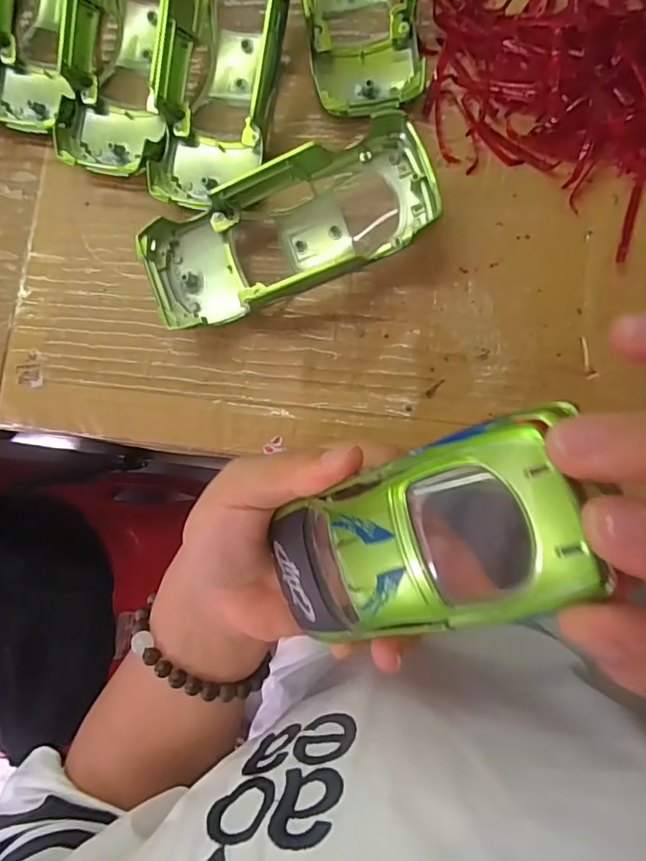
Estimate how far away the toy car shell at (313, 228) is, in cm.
24.3
